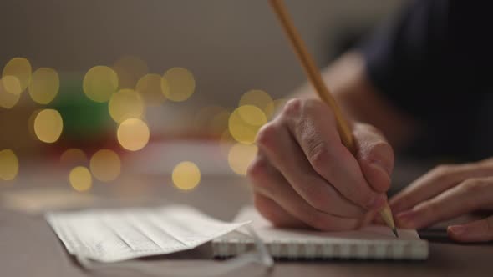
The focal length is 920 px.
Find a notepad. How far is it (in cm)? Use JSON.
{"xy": [322, 242], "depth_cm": 55.7}
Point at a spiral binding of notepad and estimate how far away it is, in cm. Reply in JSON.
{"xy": [326, 250], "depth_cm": 55.5}
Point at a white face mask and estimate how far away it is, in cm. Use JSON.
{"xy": [134, 231], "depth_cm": 62.4}
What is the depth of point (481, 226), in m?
0.603
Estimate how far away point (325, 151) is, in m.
0.574
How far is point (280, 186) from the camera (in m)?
0.620
